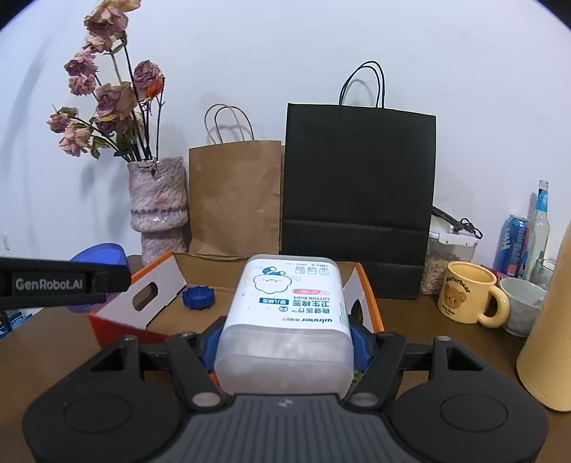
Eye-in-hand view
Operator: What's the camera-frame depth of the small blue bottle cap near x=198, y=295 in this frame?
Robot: 15.8 inches.
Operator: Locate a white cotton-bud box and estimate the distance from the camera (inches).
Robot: x=286, y=322, 4.4 inches
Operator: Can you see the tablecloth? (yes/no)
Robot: No.
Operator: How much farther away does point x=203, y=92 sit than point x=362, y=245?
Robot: 3.6 inches.
